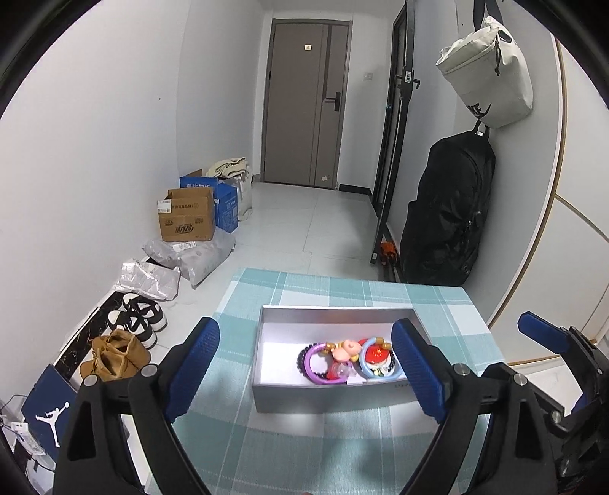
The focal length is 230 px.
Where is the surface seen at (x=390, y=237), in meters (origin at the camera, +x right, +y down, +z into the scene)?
(0.538, -0.137, 1.389)

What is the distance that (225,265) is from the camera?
1.133m

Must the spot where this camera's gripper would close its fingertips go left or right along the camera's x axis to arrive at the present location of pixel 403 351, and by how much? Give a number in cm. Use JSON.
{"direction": "right", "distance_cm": 4.5}

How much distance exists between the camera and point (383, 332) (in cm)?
27.5

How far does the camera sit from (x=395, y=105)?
1.656 m

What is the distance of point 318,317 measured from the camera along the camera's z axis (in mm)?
257

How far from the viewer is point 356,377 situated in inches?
9.45

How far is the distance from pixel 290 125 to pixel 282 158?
0.373 metres

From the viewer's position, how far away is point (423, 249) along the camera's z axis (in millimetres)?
568

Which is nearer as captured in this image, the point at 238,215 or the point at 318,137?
the point at 238,215

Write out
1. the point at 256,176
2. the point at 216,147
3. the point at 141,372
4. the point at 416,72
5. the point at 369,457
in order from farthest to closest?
the point at 256,176
the point at 216,147
the point at 416,72
the point at 369,457
the point at 141,372

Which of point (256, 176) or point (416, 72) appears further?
point (256, 176)

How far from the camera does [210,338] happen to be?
9.8 centimetres

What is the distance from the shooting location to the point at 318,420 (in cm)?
19.4

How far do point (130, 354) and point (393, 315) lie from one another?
29.00 inches

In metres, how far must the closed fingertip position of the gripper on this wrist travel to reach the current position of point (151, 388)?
0.089

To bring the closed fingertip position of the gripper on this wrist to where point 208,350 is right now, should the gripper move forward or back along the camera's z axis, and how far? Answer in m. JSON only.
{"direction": "back", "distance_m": 0.037}

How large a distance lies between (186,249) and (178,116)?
75.2 centimetres

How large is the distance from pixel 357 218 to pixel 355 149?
3.045ft

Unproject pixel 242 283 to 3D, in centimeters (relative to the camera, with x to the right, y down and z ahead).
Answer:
(-9.9, 3.8, 36.9)

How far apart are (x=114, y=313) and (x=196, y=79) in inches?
52.20

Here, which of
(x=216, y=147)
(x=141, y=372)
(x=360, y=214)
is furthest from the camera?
(x=360, y=214)

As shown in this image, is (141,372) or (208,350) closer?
(141,372)

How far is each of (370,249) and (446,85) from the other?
1.027 meters

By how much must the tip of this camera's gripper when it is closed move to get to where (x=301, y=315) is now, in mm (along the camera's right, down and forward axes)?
(-3, 26, 123)

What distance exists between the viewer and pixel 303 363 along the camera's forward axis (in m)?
0.238

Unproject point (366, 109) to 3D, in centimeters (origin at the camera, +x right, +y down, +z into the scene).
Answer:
(64.1, -153.1, 197.6)
